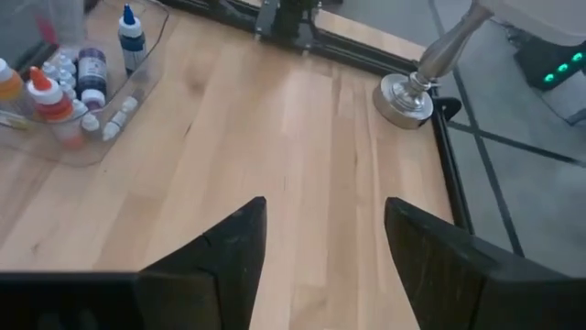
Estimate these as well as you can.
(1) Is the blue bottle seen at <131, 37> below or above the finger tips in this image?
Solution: above
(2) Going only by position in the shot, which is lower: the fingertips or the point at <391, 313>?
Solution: the point at <391, 313>
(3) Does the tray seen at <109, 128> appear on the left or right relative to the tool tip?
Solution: left
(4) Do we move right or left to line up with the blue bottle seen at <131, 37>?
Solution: left
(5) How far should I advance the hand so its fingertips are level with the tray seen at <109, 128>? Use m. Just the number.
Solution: 0.300
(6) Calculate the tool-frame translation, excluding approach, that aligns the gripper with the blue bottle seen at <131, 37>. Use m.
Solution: 0.238 left / 0.076 up
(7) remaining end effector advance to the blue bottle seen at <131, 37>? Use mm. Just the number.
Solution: 355
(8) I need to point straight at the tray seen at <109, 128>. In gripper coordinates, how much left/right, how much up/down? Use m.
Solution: 0.262 left / 0.042 down
